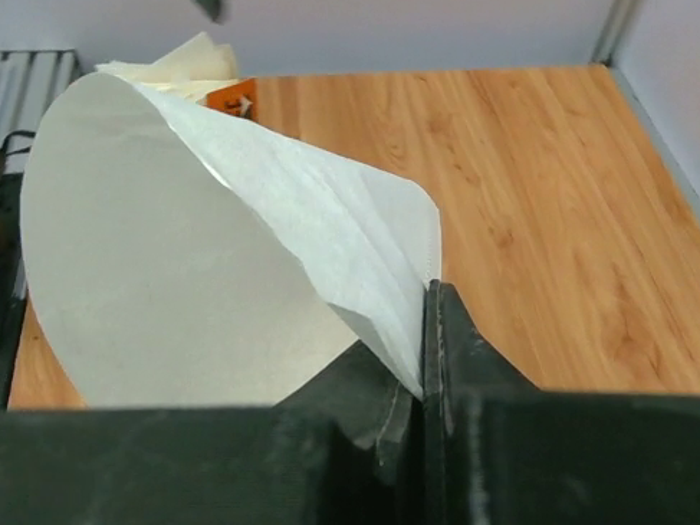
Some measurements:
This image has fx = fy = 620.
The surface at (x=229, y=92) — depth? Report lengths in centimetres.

59.8 cm

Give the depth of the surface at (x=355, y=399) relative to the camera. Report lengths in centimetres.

8.2 cm

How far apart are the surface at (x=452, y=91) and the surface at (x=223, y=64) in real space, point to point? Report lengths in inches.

12.4 in

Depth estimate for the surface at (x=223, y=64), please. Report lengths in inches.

24.0 in

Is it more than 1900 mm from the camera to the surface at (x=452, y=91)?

No

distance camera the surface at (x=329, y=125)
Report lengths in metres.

0.742 m

